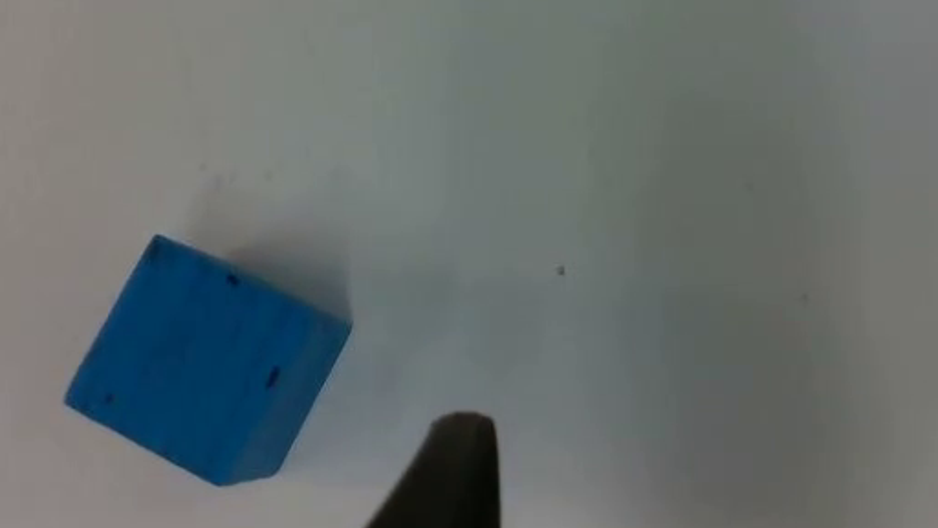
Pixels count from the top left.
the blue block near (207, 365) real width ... 62 mm
